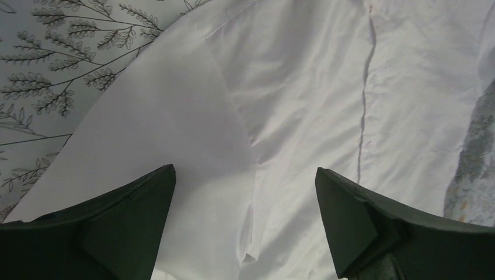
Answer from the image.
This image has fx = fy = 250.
Is the fabric at x=73, y=41 right of the gripper or left of it?
Answer: Left, judging by the image.
How far should the end effector advance along its axis to be level with the fabric at x=73, y=41 (mm)? A rough figure will do.
Answer: 67 millimeters ahead.
